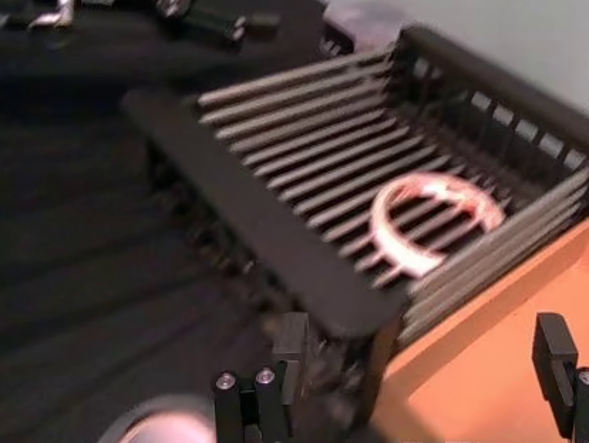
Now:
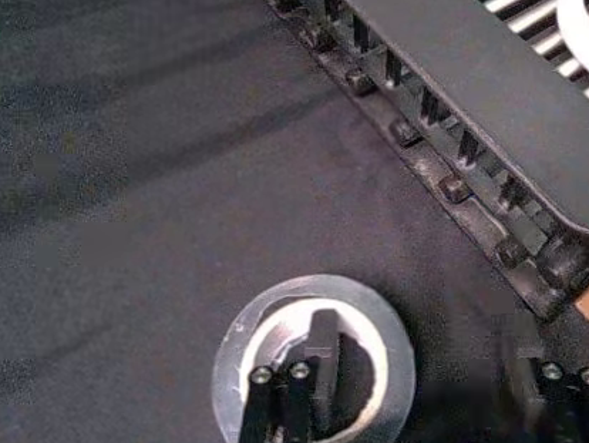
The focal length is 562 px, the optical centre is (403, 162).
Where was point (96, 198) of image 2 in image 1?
[6, 352]
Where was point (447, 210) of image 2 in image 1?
hidden
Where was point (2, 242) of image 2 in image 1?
out of view
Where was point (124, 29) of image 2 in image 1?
[46, 226]
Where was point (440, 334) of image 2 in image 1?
out of view
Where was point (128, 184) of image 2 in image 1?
[35, 340]
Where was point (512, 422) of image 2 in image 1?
out of view
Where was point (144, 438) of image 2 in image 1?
out of view
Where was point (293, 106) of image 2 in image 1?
[174, 283]
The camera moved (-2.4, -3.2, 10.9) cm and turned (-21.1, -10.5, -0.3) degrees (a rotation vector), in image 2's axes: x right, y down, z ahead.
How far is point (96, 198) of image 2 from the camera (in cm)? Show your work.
Match in image 1: (6, 352)
Lens distortion: small
With the camera's turn undone = (6, 352) rotated by (21.1, 10.5, 0.3) degrees = (158, 129)
Parallax in y = 129 - 198 = -69 px
Pixels from centre = 129 - 162 = -33 px
Depth = (focal length * move down - pixels from centre * move ahead) / parallax = (562 * (-3.2) - (-33) * 10.9) / (-69) = (-1798.4 - (-359.7)) / (-69) = -1438.7 / (-69) = 20.9 cm
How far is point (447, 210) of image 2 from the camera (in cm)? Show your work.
Match in image 1: hidden, so can't triangulate
Estimated depth: about 21.0 cm
